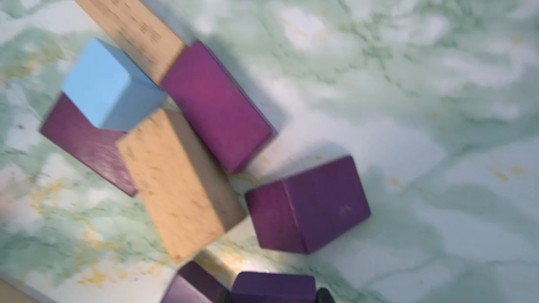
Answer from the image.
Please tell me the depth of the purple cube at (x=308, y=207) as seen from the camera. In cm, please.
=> 10.7 centimetres
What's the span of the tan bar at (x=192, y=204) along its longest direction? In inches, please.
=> 2.3 inches
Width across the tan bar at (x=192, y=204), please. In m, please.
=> 0.038 metres
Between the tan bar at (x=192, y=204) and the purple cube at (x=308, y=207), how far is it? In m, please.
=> 0.050 metres
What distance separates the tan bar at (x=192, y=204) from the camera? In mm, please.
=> 113 millimetres
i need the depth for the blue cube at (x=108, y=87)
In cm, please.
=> 12.1 centimetres
